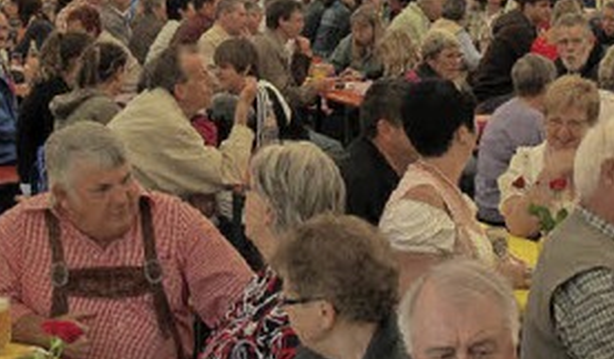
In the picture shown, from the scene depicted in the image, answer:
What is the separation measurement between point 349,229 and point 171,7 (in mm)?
9974

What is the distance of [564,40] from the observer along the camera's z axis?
9591 millimetres

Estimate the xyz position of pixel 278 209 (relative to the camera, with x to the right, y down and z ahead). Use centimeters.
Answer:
(-7, 7, 450)

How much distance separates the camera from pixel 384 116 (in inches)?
224

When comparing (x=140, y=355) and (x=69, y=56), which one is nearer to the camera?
(x=140, y=355)

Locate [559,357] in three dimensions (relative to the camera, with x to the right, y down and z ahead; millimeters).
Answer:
(516, 364, 4026)

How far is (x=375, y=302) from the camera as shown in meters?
3.78

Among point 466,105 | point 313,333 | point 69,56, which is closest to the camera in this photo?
point 313,333

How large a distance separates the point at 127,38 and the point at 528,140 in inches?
263

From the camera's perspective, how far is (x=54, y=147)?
16.5ft

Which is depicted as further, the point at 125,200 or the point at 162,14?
the point at 162,14

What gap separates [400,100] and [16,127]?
389cm

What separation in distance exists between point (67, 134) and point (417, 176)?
0.93m

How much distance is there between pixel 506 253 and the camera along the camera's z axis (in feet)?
19.2

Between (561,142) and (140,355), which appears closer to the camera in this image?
(140,355)

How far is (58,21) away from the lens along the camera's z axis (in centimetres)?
1196

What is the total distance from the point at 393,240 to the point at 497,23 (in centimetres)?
682

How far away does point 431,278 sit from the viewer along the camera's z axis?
3.09 meters

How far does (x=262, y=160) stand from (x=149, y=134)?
2662 mm

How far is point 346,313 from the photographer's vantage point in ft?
12.4

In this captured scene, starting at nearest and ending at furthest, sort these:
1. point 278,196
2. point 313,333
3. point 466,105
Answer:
point 313,333, point 278,196, point 466,105

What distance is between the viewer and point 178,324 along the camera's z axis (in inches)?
198

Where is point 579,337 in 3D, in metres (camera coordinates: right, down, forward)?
(0.55, 0.32, 3.98)
